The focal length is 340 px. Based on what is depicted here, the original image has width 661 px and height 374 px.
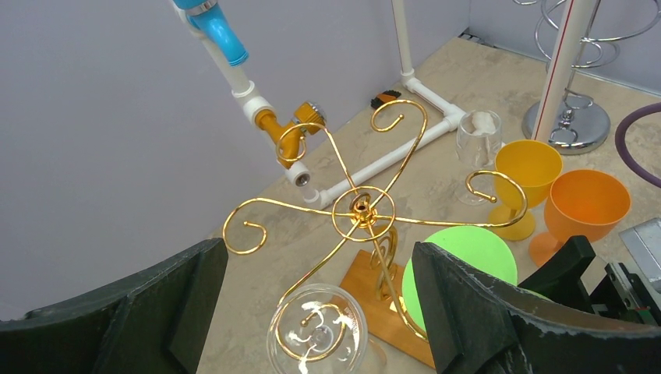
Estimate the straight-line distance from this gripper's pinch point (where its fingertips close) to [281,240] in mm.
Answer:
556

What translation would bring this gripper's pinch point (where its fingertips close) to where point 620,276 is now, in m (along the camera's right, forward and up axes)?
(0.218, 0.096, -0.040)

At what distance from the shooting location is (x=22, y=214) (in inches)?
19.98

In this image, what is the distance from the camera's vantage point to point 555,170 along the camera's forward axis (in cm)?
45.8

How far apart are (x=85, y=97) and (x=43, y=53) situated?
69mm

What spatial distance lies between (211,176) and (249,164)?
84 mm

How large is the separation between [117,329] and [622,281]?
0.31 meters

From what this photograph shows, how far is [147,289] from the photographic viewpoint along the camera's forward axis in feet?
0.29

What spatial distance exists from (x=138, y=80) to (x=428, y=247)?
549 mm

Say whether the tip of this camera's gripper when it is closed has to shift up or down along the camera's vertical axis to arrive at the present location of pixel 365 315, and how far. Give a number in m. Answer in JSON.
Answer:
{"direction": "down", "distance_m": 0.181}

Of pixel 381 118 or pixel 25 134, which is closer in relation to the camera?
pixel 25 134

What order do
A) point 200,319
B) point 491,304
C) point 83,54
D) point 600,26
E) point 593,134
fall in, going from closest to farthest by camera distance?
point 491,304, point 200,319, point 83,54, point 593,134, point 600,26

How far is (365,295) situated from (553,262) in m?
0.32

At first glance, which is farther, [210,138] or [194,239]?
[194,239]

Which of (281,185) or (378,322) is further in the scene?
(281,185)

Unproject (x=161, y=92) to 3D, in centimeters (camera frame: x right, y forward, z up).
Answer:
(-28.3, 54.6, 15.7)

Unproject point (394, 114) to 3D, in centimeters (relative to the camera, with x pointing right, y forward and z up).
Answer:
(14.6, 81.5, 18.0)

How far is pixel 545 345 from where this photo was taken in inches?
2.21

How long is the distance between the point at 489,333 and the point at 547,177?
1.589 ft

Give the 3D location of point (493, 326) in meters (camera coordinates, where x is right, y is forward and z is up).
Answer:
(0.035, 0.074, -0.031)

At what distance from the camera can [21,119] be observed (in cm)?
45.4

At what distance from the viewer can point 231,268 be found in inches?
26.81

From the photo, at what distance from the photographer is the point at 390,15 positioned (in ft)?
2.48

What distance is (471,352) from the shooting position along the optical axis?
3.38 inches

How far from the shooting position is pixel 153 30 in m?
0.50

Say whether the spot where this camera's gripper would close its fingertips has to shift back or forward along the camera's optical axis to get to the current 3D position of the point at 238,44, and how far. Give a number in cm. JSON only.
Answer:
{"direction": "forward", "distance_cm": 14.6}

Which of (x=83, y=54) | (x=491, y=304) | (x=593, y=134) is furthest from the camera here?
(x=593, y=134)
